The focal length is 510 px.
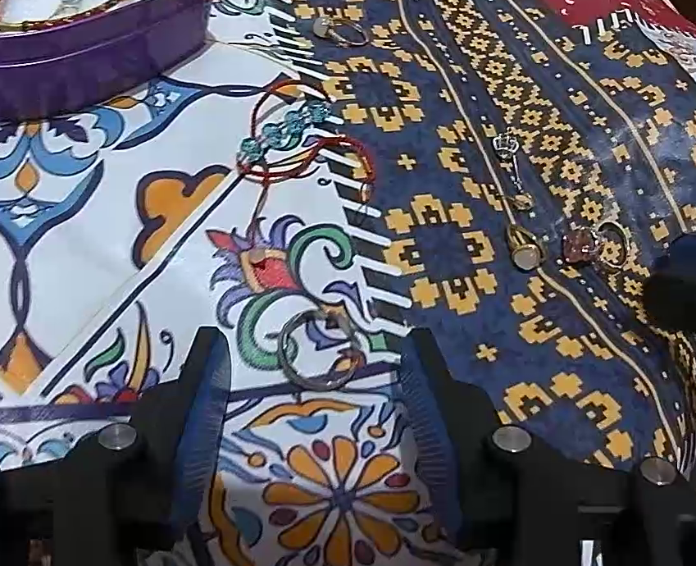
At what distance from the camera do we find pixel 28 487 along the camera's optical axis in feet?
0.210

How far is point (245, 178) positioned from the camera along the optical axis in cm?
14.8

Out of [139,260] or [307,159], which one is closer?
[139,260]

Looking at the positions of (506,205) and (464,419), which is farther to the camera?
(506,205)

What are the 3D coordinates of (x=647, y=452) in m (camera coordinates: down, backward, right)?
(0.049, -0.116, 0.082)

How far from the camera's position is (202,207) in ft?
0.457

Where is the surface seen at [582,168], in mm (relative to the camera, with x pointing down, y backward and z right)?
(-44, -186, 96)

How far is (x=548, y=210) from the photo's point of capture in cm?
18.5

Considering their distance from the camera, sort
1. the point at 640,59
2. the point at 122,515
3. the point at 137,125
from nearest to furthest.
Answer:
the point at 122,515, the point at 137,125, the point at 640,59

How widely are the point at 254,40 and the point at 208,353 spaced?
0.450ft

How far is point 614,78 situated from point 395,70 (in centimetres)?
10.5

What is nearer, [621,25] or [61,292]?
[61,292]

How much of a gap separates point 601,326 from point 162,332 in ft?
0.438

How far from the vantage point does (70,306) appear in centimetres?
11.1

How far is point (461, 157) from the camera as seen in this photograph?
0.182 m

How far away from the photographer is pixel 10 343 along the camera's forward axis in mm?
99

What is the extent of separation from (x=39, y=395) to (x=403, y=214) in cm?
11.7

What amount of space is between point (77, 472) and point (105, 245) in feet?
0.239

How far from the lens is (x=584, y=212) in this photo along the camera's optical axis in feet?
0.598

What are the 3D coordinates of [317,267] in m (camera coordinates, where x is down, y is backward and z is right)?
(-0.004, -0.142, -0.009)

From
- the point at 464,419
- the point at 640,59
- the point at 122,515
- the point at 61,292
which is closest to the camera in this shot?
the point at 122,515

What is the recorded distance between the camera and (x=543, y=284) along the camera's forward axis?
6.56 inches

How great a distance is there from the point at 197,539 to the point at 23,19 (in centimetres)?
16.2
